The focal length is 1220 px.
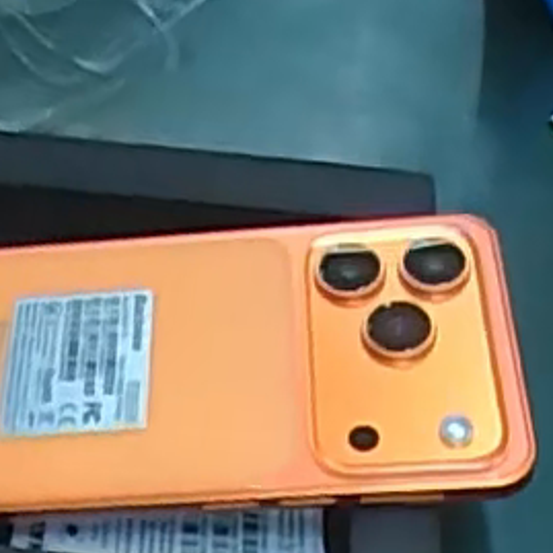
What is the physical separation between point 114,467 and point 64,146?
0.327ft

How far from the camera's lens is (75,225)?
319 mm

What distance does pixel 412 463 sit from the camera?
0.272 m

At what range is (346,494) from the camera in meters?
0.271

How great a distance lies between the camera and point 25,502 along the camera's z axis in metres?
0.273

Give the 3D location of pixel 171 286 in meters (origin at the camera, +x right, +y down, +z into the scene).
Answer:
(-0.027, 0.003, 0.309)

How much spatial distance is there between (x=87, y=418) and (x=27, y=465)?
0.058 ft

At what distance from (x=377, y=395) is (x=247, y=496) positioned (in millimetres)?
37

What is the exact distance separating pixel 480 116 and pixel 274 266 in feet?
0.431

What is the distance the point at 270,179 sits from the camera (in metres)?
0.332

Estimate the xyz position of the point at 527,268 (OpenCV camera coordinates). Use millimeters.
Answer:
(73, -3, 358)

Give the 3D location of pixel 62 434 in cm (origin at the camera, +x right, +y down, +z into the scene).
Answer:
(-4.9, 3.7, 28.2)

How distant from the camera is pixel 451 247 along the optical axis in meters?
0.298

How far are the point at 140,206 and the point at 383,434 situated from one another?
9.4 centimetres

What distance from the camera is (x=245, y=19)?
419mm

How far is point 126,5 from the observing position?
1.332 feet

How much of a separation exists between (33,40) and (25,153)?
0.286 feet

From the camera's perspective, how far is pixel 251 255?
31.0cm
